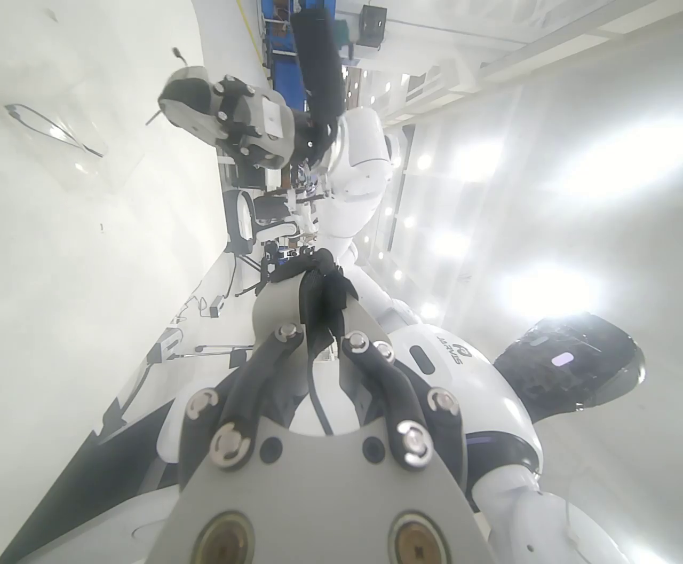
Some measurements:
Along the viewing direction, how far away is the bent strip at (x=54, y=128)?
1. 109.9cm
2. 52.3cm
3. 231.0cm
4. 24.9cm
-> 4. 24.9cm
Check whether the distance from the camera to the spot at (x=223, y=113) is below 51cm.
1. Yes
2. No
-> 1. Yes
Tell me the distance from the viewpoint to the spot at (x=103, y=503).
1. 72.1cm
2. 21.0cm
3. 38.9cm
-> 3. 38.9cm
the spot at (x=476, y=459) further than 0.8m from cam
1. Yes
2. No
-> 2. No
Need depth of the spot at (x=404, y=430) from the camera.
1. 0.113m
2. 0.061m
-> 2. 0.061m
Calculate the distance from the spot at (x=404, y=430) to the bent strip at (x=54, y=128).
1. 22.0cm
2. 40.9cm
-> 2. 40.9cm
